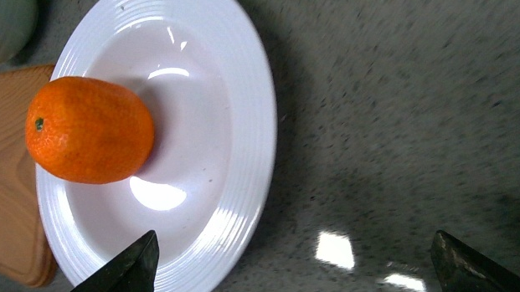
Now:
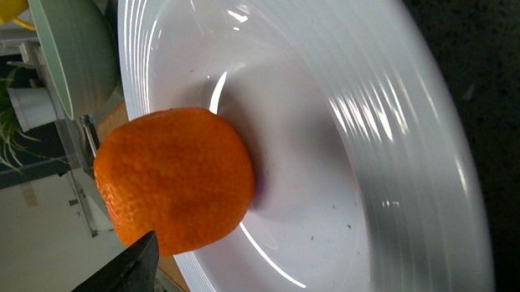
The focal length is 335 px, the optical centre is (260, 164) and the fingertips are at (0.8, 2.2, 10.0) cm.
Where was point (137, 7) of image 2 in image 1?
[115, 12]
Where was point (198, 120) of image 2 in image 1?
[131, 95]
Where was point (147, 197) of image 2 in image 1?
[88, 123]
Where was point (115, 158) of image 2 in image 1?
[70, 91]
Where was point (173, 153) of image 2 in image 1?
[114, 105]
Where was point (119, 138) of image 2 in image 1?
[75, 81]
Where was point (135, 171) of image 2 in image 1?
[85, 104]
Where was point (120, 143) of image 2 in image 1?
[76, 84]
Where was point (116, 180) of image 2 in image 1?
[68, 104]
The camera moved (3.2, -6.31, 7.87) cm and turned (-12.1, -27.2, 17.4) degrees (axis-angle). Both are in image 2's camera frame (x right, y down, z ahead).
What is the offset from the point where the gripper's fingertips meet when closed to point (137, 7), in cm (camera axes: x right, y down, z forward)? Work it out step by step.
Same point in image 1: (115, 12)
Lens distortion: small
With the camera's turn undone = (115, 12) rotated by (12.1, 27.2, -17.4) degrees = (226, -30)
Parallax in x = 226 - 137 = 89 px
Pixels from centre = 226 - 260 = -34 px
Depth = (focal length * move right - pixels from centre * move ahead) / parallax = (335 * 3.2 - (-34) * 7.87) / 89 = (1072 - (-267.58)) / 89 = 1339.58 / 89 = 15.1 cm
Right of the camera = (x - centre x) * depth / focal length = (137 - 260) * 15.1 / 335 = -5.5 cm
Down from the camera = (y - centre y) * depth / focal length = (7 - 164) * 15.1 / 335 = -7.1 cm
Offset = (right, down, depth) - fingertips = (-5.5, -7.1, 15.1) - (0.8, 2.2, 10.0) = (-6.3, -9.3, 5.1) cm
Is that point where the fingertips would close? no
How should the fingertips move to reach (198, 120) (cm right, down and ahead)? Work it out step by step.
Same point in image 1: (131, 95)
Lens distortion: small
With the camera's turn undone = (131, 95) rotated by (12.1, 27.2, -17.4) degrees = (267, 43)
Parallax in y = 43 - 120 = -77 px
Pixels from centre = 43 - 164 = -121 px
Depth = (focal length * move down - pixels from centre * move ahead) / parallax = (335 * (-6.31) - (-121) * 7.87) / (-77) = (-2113.85 - (-952.27)) / (-77) = -1161.58 / (-77) = 15.1 cm
Right of the camera = (x - centre x) * depth / focal length = (198 - 260) * 15.1 / 335 = -2.8 cm
Down from the camera = (y - centre y) * depth / focal length = (120 - 164) * 15.1 / 335 = -2.0 cm
Offset = (right, down, depth) - fingertips = (-2.8, -2.0, 15.1) - (0.8, 2.2, 10.0) = (-3.6, -4.2, 5.1) cm
Is that point where the fingertips would close? no
